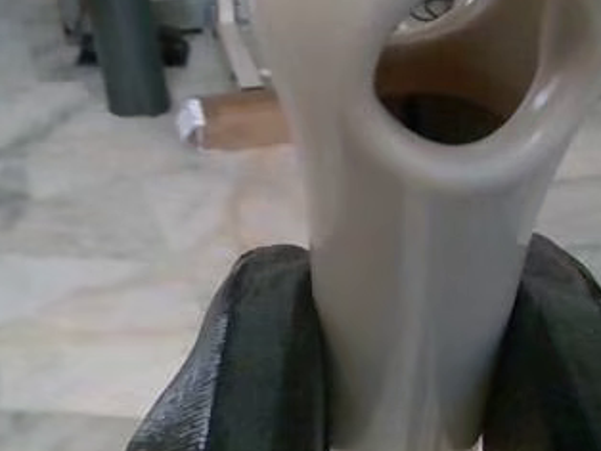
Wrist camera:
distance camera to the point at x=328, y=388	85 mm
distance from camera to the point at x=379, y=388	80 mm
the point at x=326, y=375 depth estimate	84 mm
depth of the point at x=494, y=314	74 mm
point-to-point distance the point at x=328, y=388–the point at x=379, y=388	7 mm
the point at x=71, y=413 or the point at x=481, y=35 farther away	The point at x=71, y=413
range to the point at x=431, y=197	63 mm
the point at x=431, y=197 distance from the point at x=71, y=413	1071 mm
